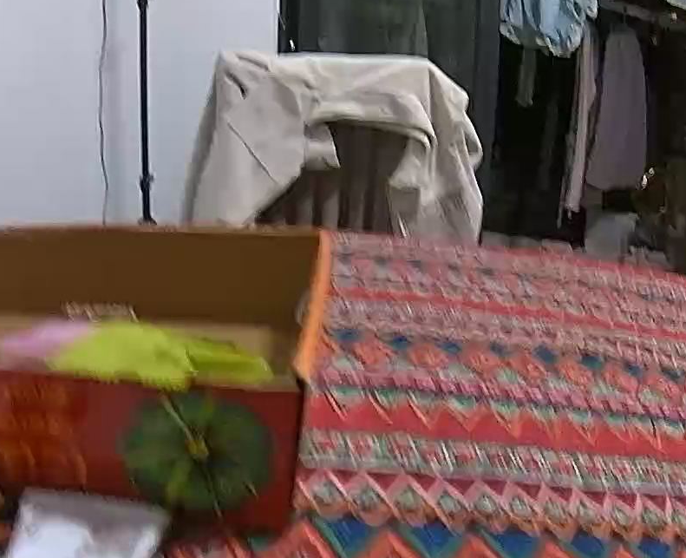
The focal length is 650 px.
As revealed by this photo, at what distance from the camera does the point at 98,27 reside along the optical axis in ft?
5.671

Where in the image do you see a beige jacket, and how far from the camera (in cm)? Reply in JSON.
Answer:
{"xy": [320, 136], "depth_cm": 123.2}

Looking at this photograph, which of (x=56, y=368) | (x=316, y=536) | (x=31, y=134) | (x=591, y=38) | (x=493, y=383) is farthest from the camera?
(x=591, y=38)

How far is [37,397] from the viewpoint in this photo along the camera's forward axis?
219mm

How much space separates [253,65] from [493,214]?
233.5 centimetres

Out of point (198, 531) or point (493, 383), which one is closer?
point (198, 531)

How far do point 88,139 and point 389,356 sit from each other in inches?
62.56

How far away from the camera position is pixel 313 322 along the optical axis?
0.889 ft

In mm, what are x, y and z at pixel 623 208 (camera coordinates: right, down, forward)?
(1662, -485, 3574)

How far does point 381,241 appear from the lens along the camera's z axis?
716 mm

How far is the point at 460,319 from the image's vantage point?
1.634 feet

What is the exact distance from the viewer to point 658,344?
0.506 meters

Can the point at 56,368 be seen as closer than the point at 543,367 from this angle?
Yes

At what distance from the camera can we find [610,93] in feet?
9.974

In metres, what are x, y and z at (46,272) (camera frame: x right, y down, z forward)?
(-0.213, -0.012, 0.437)

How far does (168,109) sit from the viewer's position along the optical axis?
1.843m

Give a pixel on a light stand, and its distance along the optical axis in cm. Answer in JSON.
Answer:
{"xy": [143, 3], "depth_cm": 170.8}

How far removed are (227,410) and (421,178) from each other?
1.041 meters

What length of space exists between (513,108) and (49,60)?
7.487 feet
